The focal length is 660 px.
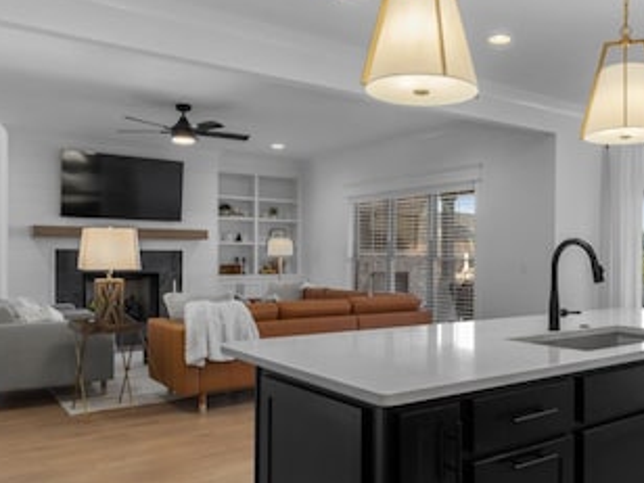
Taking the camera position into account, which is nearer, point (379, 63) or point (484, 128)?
point (379, 63)

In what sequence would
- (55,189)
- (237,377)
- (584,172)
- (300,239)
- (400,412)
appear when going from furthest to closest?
(300,239) > (55,189) > (584,172) > (237,377) > (400,412)

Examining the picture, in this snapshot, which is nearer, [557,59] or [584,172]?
[557,59]

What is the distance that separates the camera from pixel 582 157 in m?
6.47

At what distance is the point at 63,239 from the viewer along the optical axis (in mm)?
8738

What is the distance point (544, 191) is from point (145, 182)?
5239mm

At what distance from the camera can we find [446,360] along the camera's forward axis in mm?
1947

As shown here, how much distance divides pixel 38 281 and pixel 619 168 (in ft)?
22.6

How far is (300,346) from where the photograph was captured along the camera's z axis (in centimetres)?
225

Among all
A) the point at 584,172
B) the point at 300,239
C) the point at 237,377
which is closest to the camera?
the point at 237,377

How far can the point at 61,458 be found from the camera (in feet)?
13.5

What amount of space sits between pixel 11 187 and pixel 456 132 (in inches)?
208

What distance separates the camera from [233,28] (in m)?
4.58

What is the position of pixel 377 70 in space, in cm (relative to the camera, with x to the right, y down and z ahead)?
(19, -55, 212)

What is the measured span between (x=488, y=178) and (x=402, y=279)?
2.03 meters

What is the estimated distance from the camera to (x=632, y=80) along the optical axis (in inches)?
104

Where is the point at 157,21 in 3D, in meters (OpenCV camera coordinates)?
(-0.98, -1.37, 4.39)

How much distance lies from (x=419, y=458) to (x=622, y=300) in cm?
572

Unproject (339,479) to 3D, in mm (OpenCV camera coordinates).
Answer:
(54, 610, 1687)

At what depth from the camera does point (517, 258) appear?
6.77 metres

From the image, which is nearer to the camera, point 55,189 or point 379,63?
point 379,63

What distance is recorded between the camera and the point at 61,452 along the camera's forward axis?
4246 millimetres

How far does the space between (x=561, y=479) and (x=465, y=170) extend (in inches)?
234
